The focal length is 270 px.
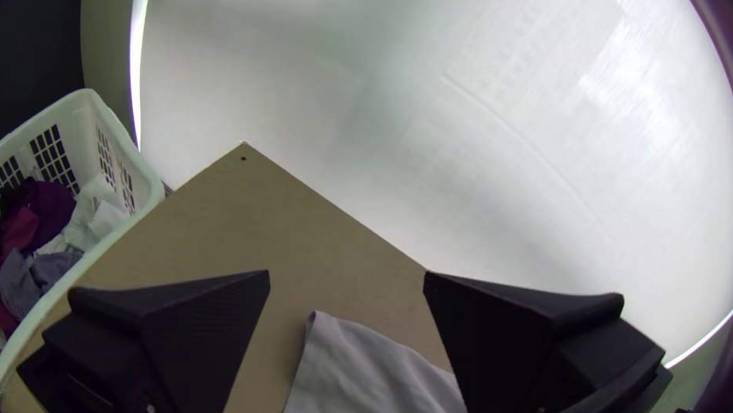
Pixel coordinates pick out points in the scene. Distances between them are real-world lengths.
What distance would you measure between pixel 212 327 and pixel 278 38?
1.110ft

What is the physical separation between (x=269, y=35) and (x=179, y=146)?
1.194ft

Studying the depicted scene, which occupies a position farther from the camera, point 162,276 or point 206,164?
point 206,164

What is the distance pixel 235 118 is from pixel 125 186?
0.23 m

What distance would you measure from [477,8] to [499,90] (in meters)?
0.09

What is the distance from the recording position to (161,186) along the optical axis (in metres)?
0.26

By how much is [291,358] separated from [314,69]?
1.050 feet

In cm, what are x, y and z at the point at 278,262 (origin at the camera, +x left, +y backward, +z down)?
(9.3, -27.0, 6.0)

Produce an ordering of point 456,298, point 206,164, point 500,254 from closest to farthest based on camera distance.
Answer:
point 456,298
point 500,254
point 206,164

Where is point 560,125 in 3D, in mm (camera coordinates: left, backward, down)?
(-216, -229, -89)

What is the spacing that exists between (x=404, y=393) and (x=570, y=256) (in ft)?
1.00

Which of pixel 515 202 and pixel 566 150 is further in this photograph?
pixel 515 202

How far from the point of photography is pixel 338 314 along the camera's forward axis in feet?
0.87

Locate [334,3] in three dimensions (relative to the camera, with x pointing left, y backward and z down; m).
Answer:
(0.031, -0.235, -0.226)

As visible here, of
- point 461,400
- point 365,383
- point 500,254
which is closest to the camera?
point 365,383

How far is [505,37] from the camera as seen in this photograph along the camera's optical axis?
20.2cm

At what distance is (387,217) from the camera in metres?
0.39

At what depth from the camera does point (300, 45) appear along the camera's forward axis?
0.918 feet

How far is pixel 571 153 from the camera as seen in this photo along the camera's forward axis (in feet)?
0.79

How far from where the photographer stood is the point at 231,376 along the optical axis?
6.8 centimetres

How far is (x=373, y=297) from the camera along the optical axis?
0.968 feet

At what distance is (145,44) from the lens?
33.9 centimetres
